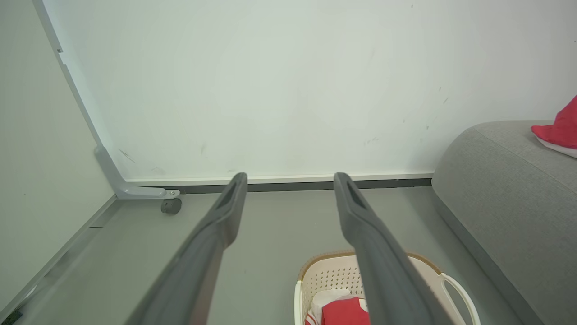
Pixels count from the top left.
The range from the camera to the black caster @ <171, 205> is 70.3 centimetres.
The range from the camera to pixel <70, 294> is 50.2 centimetres.
The range from the camera to the grey seat @ <505, 199> is 46.2 centimetres.
The range from the camera to the cream basket @ <432, 271> is 43.8 centimetres.
The range from the camera to pixel <223, 298> is 52.1 centimetres.
The range from the camera to pixel <321, 61> is 60.2 centimetres.
Straight-line distance, the grey seat @ <505, 199> to the black caster @ <171, 205>: 89.9 centimetres.
